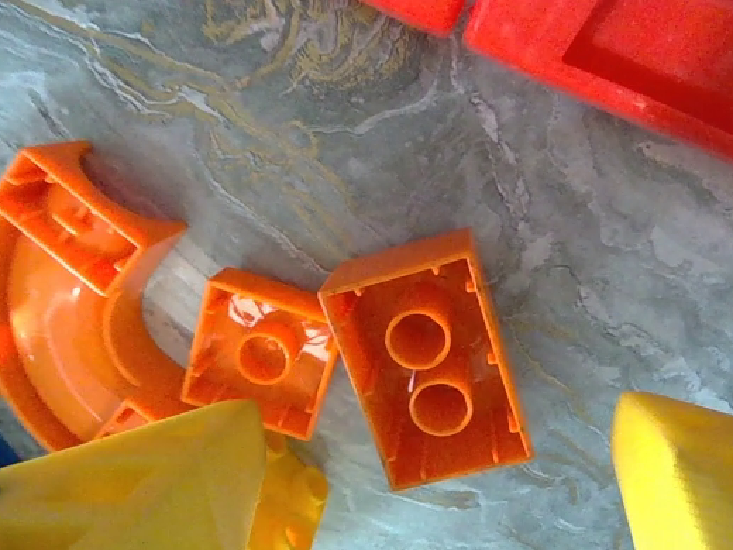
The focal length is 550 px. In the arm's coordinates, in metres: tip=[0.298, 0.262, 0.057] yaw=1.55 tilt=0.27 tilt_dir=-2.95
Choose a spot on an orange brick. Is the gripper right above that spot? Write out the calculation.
Orange brick: pixel (423, 363)
Spot straight below the gripper: (442, 371)
Offset right in the picture ≈ -0.004 m
Offset up in the picture ≈ 0.002 m
Picture right, in the arm's axes = (cos(yaw), sin(yaw)) = (cos(1.55), sin(1.55)) = (0.021, 1.000)
Picture up, in the arm's axes = (-sin(yaw), cos(yaw)) = (-1.000, 0.021)
Move = offset right × picture right + offset up × picture up = -0.004 × (0.021, 1.000) + 0.002 × (-1.000, 0.021) = (-0.002, -0.004) m
Target = tip + move = (0.298, 0.262) + (-0.002, -0.004) = (0.296, 0.258) m
Length of the move = √((-0.002)² + (-0.004)²) = 0.004 m
Lined up (within 0.02 m)? 0.004 < 0.02, so yes
